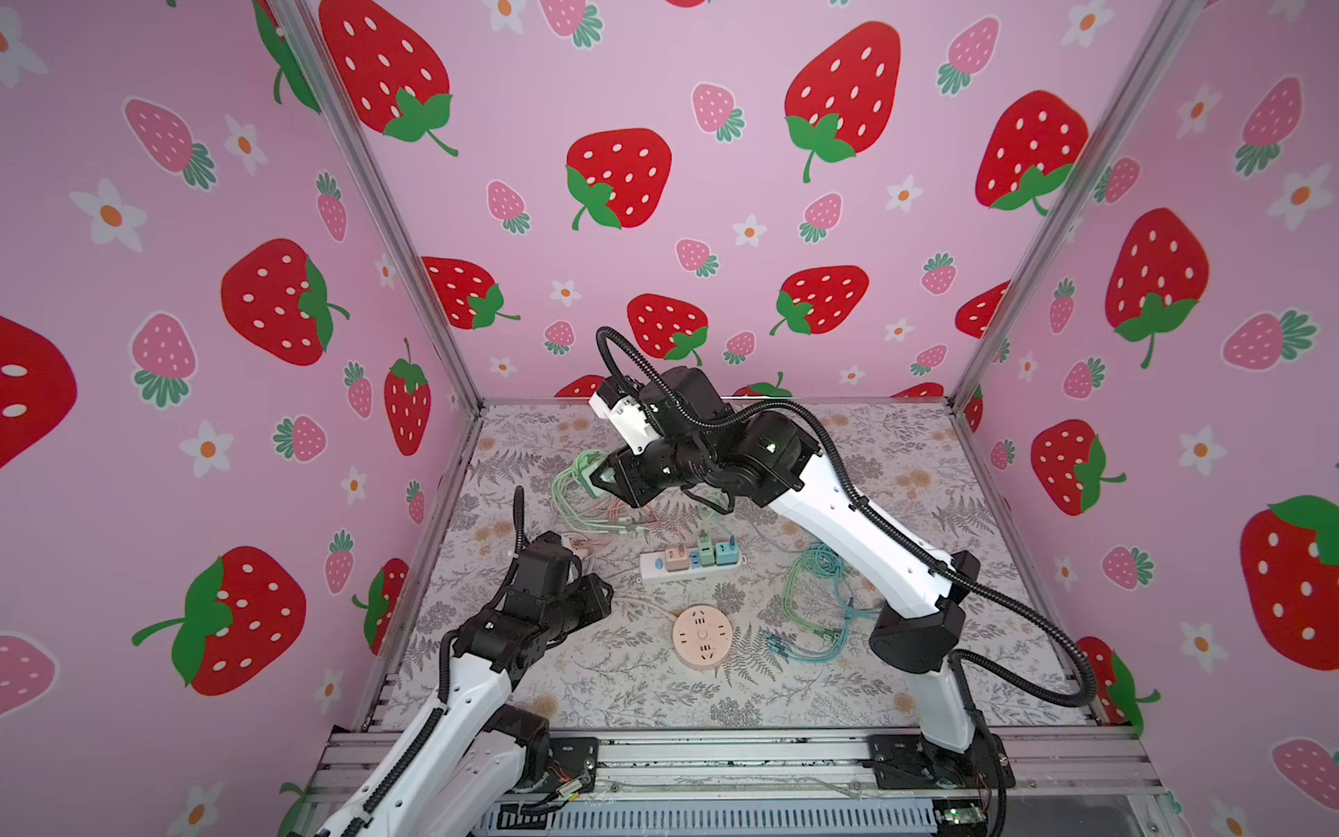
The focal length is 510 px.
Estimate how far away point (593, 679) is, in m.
0.840
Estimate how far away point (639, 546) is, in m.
0.992
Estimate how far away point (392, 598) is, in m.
0.944
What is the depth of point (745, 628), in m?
0.893
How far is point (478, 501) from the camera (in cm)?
106.4
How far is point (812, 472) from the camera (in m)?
0.481
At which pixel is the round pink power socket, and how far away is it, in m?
(701, 635), 0.856 m
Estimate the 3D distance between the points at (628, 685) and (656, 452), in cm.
46.9
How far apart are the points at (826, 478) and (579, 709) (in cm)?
59.2
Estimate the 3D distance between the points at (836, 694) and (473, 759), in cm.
54.2
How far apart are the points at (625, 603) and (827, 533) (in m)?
0.533
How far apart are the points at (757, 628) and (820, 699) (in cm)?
14.7
